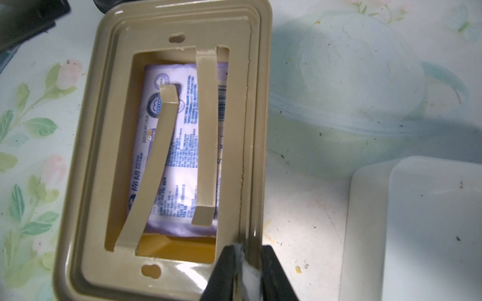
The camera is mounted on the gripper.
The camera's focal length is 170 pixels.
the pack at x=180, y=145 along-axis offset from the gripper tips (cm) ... 5.2
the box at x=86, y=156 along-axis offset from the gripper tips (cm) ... 4.2
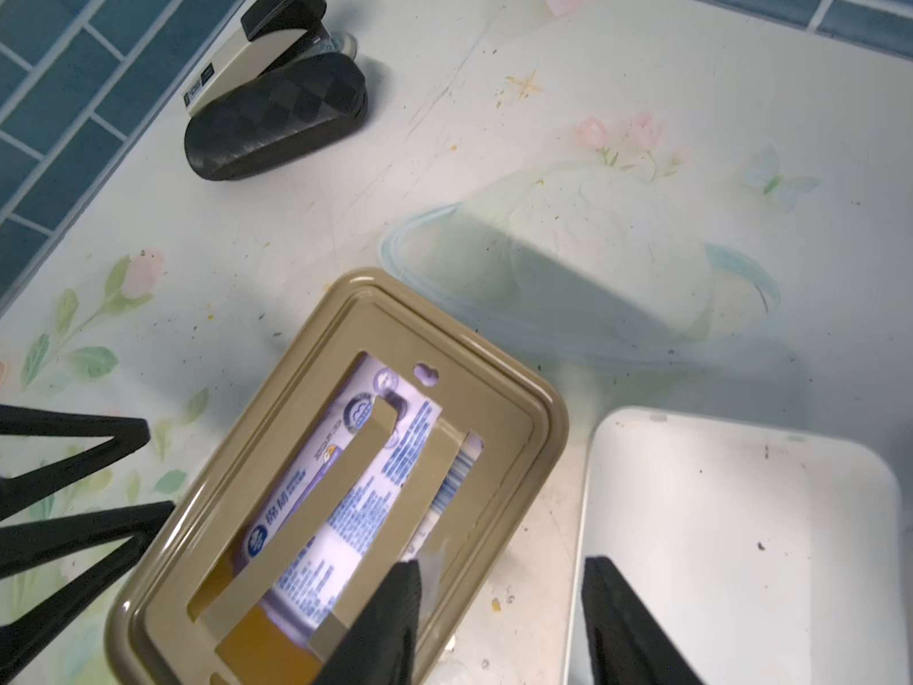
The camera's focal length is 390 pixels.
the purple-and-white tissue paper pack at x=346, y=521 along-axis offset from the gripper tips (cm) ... 6.1
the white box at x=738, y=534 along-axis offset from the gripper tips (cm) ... 8.9
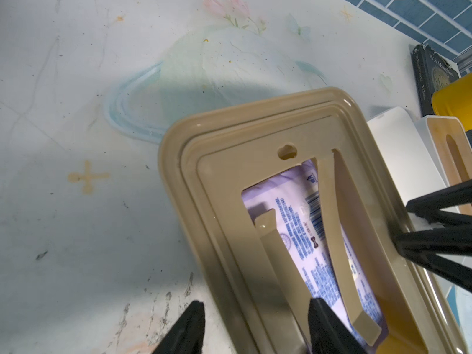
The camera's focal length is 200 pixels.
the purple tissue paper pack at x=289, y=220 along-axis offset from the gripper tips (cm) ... 4.2
